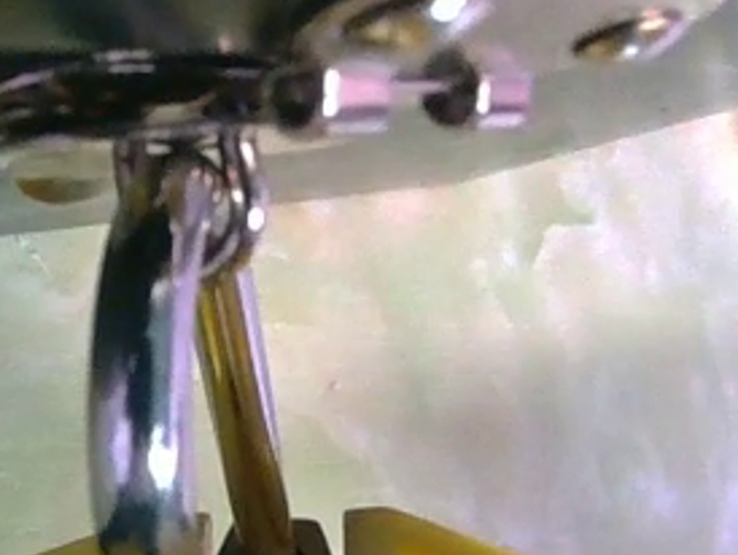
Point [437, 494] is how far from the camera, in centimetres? 15.9 centimetres.
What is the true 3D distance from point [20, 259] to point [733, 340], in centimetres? 18.3 centimetres.
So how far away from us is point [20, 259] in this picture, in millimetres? 110 millimetres.
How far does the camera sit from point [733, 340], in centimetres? 24.9 centimetres.
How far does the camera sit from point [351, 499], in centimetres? 14.4 centimetres.
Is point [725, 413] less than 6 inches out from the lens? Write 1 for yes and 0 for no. 0
